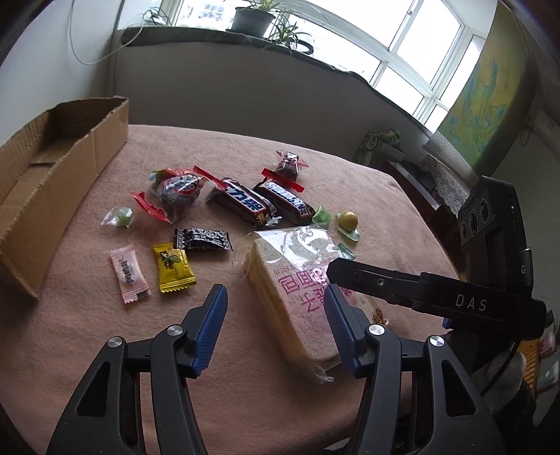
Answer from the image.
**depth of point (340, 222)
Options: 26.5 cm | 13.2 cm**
26.5 cm

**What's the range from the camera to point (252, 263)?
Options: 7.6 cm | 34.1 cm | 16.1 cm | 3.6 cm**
16.1 cm

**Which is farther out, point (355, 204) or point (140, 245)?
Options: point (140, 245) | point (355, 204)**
point (355, 204)

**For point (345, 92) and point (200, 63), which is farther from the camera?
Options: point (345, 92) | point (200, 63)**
point (345, 92)

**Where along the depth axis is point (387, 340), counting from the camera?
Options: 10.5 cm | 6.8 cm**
6.8 cm

